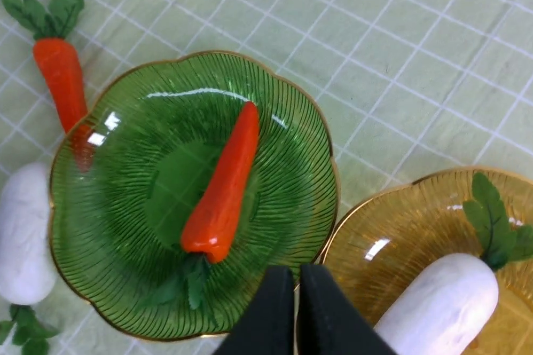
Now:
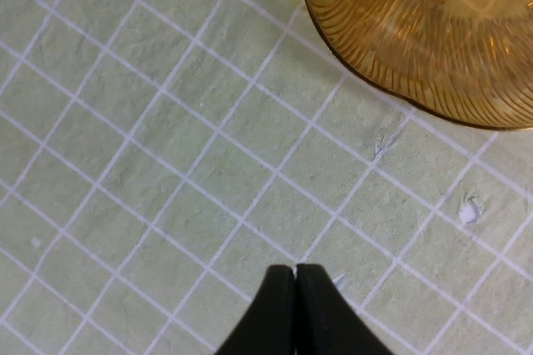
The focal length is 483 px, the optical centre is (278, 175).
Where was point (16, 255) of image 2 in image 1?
out of view
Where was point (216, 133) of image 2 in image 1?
out of view
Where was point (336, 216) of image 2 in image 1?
out of view
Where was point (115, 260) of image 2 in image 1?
out of view
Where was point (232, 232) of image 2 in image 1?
out of view
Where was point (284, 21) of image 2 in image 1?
out of view
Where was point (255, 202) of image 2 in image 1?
out of view
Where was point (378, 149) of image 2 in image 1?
out of view
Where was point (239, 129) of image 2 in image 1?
out of view
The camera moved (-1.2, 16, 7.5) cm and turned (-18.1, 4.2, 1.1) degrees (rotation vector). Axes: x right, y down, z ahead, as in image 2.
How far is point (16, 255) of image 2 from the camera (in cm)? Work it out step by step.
In image 1: out of view, so can't triangulate
Depth ≈ 34.3 cm
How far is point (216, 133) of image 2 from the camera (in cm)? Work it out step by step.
In image 1: out of view, so can't triangulate
Depth ≈ 32.4 cm
